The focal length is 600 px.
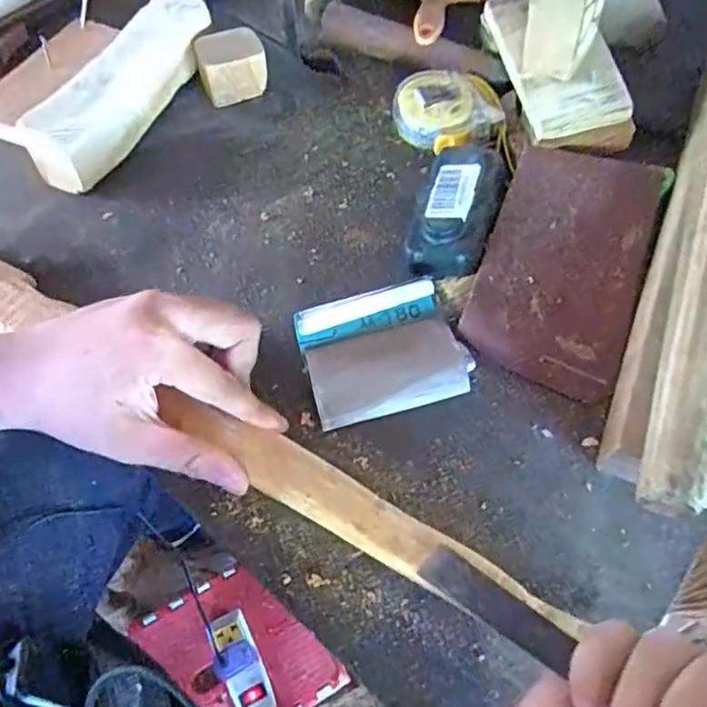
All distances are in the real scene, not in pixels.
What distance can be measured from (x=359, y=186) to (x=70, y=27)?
0.285 metres

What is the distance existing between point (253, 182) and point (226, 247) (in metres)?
0.061

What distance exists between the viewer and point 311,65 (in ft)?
1.674

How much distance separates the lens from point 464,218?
377 mm

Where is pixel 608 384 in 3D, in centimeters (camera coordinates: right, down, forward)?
(15.2, 1.9, 35.7)

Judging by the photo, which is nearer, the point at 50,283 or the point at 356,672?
the point at 356,672

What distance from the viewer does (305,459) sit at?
318mm

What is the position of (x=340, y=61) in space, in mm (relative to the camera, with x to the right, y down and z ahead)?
(-11, -247, 506)

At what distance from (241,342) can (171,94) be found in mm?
260

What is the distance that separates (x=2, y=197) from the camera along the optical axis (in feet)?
1.445

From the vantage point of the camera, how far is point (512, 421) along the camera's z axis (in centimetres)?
34.8

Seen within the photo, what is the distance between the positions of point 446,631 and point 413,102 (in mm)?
353

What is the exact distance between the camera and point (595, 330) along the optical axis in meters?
0.371

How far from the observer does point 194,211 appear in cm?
42.2

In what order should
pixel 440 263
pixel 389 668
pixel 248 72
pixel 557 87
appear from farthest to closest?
1. pixel 248 72
2. pixel 557 87
3. pixel 440 263
4. pixel 389 668

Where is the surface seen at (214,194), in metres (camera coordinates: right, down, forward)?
(-0.101, -0.115, 0.432)

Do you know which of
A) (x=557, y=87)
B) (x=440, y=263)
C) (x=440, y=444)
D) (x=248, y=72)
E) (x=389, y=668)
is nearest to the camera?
(x=389, y=668)

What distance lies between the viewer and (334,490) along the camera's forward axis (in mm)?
312

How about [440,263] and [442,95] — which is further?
[442,95]

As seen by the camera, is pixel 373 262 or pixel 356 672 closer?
pixel 356 672

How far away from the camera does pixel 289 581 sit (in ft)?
1.003

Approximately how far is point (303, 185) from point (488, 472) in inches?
9.54

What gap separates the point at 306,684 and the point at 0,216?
65.6 cm
